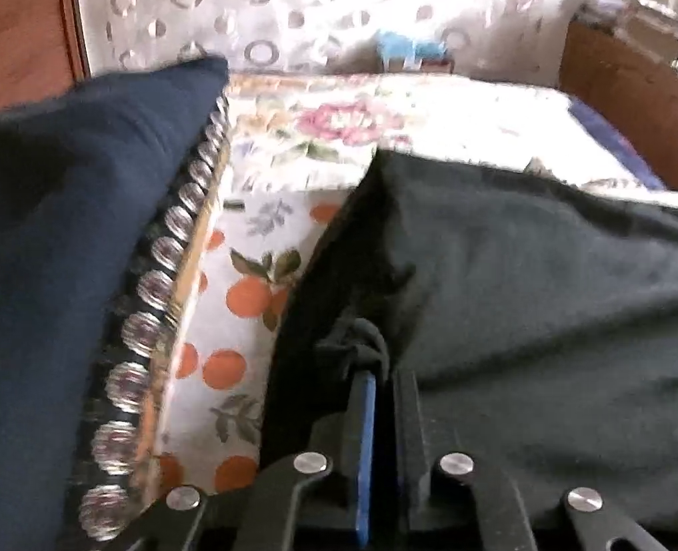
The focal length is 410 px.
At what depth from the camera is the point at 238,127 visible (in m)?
0.989

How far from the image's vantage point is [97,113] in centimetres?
15.5

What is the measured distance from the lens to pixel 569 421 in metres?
0.148

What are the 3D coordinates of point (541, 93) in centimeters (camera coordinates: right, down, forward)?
(71.2, -66.8, 125.2)

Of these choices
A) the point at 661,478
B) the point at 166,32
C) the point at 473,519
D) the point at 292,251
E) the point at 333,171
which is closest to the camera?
the point at 473,519

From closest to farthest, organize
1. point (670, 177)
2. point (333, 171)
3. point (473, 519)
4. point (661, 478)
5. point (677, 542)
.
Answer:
point (473, 519) < point (677, 542) < point (661, 478) < point (333, 171) < point (670, 177)

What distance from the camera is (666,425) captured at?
13.9 centimetres

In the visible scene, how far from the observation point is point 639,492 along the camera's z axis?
0.118 meters

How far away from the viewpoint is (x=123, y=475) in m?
0.100

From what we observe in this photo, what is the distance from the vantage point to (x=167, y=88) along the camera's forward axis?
0.624ft

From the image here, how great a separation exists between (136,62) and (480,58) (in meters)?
1.717

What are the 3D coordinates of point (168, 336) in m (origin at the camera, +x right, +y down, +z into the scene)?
(-0.066, 0.023, 0.147)

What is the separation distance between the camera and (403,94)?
115.8 cm

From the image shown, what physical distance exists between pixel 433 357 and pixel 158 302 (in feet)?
0.365

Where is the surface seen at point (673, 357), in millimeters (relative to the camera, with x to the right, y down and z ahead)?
(183, 45, 168)

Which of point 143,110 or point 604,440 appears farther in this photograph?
point 143,110

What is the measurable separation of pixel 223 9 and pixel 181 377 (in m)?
1.930

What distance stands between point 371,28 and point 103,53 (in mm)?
1319

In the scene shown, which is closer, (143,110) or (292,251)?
(143,110)

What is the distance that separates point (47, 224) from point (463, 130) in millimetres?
1029

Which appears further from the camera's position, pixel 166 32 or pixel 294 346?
pixel 166 32

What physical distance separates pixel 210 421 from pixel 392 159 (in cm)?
20.3

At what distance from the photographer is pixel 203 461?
15.0 cm
